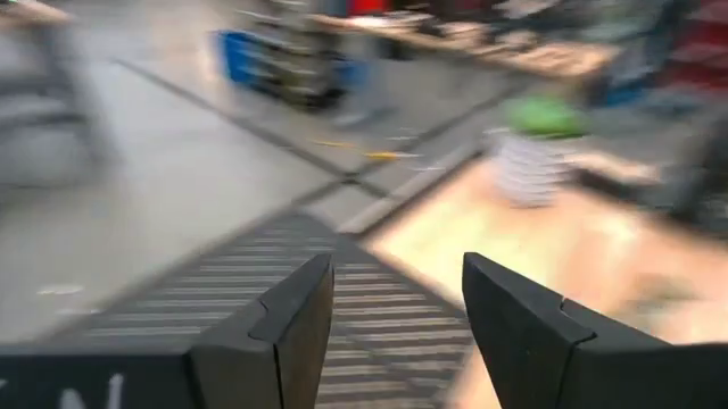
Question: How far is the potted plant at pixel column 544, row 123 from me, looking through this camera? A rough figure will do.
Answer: Roughly 56 centimeters.

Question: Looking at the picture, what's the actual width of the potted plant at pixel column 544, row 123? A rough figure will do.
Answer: My estimate is 12 centimeters.

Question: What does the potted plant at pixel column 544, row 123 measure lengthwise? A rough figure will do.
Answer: Roughly 18 centimeters.

